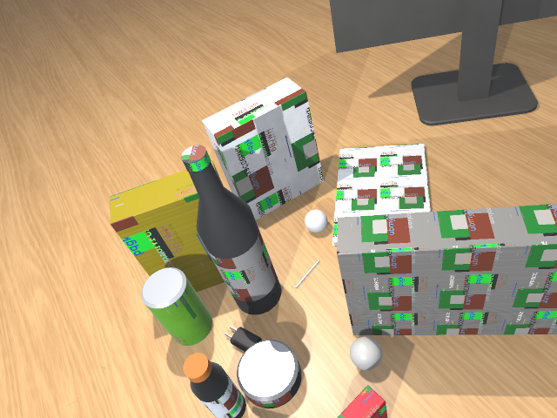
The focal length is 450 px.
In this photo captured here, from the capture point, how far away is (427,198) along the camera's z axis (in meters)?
0.773

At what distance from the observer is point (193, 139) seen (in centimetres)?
104.9

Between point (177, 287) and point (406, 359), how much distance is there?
12.71 inches

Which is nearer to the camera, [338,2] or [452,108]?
[338,2]

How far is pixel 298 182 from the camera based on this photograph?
0.835 meters

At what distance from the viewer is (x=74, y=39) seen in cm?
160.7

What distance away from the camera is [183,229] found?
0.650m

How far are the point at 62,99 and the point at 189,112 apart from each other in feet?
1.504

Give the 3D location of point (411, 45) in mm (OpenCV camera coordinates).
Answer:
(327, -402, 1117)

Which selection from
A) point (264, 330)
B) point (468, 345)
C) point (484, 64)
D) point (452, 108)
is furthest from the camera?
point (452, 108)

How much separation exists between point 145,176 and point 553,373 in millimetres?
815

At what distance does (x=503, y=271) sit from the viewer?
0.498 meters

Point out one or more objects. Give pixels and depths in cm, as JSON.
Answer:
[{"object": "can", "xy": [177, 306], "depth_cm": 61.5}, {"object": "ball", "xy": [316, 220], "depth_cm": 75.9}, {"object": "plug", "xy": [243, 338], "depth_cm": 66.4}, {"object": "book", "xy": [381, 182], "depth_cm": 82.0}]

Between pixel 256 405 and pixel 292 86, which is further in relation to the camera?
pixel 292 86

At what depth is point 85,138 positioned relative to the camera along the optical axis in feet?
3.778

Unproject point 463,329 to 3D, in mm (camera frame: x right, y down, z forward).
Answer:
(246, 160, 603)

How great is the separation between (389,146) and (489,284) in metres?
0.415

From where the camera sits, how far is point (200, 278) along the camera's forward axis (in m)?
0.735
